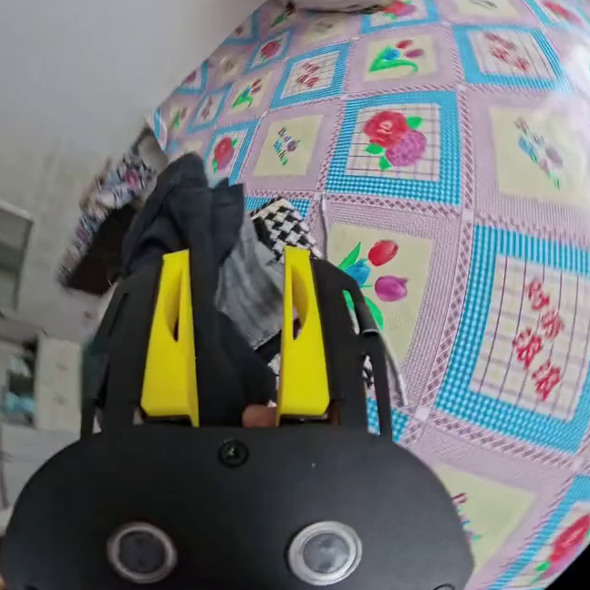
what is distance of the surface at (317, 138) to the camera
50.7 centimeters.
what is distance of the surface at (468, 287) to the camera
29.9 centimeters.
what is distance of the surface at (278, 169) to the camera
55.1 centimeters.
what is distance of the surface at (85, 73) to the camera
62.9 centimeters.
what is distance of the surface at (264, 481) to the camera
4.5 centimeters.
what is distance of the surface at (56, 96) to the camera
62.6 centimeters.
